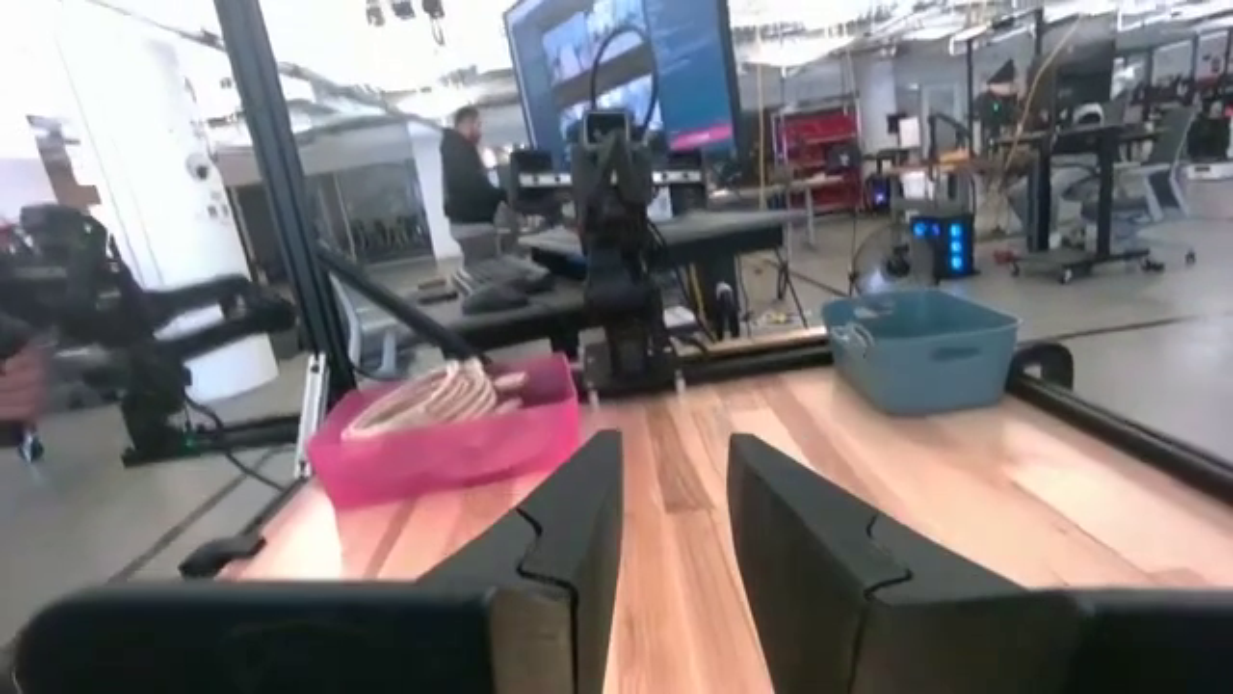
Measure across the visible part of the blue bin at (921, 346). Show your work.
Physical size ≈ 17.2 cm
Opposite edges: (835, 358), (1014, 346)
Size in pixels = √((1014 − 835)² + (358 − 346)²) = 179 px
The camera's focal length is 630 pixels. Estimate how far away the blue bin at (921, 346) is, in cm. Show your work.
Depth = focal length × physical size / size in pixels = 630 × 17.2 / 179 = 60.5 cm
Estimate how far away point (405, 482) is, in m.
0.585
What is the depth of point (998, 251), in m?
5.154
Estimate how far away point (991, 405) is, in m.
0.598
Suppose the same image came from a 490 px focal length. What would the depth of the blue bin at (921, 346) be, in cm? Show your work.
Depth = focal length × physical size / size in pixels = 490 × 17.2 / 179 = 47.1 cm
